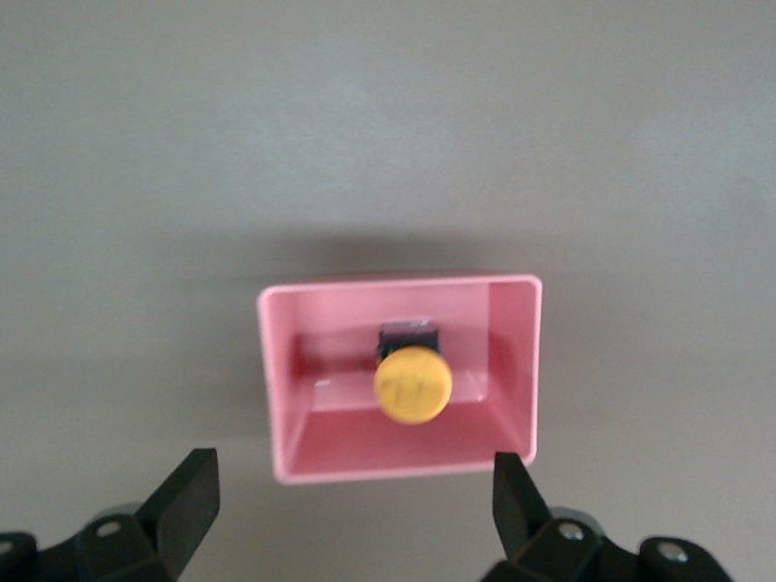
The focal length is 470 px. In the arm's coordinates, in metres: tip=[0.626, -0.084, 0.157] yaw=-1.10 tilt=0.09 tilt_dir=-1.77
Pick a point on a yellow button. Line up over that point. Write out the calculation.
Yellow button: pixel (414, 378)
Where the gripper would land: (355, 344)
Offset right in the image ≈ 0.028 m
Offset up in the image ≈ 0.005 m (measured parallel to the ground, though from here the point appears below the landing spot)
Image right, in the arm's axes = (cos(yaw), sin(yaw)) = (cos(-1.10), sin(-1.10)) = (0.454, -0.891)
Image up, in the arm's axes = (-sin(yaw), cos(yaw)) = (0.891, 0.454)
Move = offset right * image right + offset up * image up = 0.028 * (0.454, -0.891) + 0.005 * (0.891, 0.454) = (0.017, -0.023) m
Goal = tip + move = (0.626, -0.084) + (0.017, -0.023) = (0.643, -0.107) m
Distance to move = sqrt(0.017^2 + (-0.023)^2) = 0.029 m
Lined up before the move (within 0.02 m)? 0.029 >= 0.02, so no
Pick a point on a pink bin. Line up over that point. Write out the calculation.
Pink bin: pixel (332, 433)
Where the gripper would land: (355, 344)
Offset right in the image ≈ -0.016 m
Offset up in the image ≈ -0.050 m
Image right, in the arm's axes = (cos(yaw), sin(yaw)) = (cos(-1.10), sin(-1.10)) = (0.454, -0.891)
Image up, in the arm's axes = (-sin(yaw), cos(yaw)) = (0.891, 0.454)
Move = offset right * image right + offset up * image up = -0.016 * (0.454, -0.891) + (-0.050) * (0.891, 0.454) = (-0.052, -0.008) m
Goal = tip + move = (0.626, -0.084) + (-0.052, -0.008) = (0.574, -0.092) m
Distance to move = sqrt((-0.052)^2 + (-0.008)^2) = 0.053 m
Lined up before the move (within 0.02 m)? 0.053 >= 0.02, so no
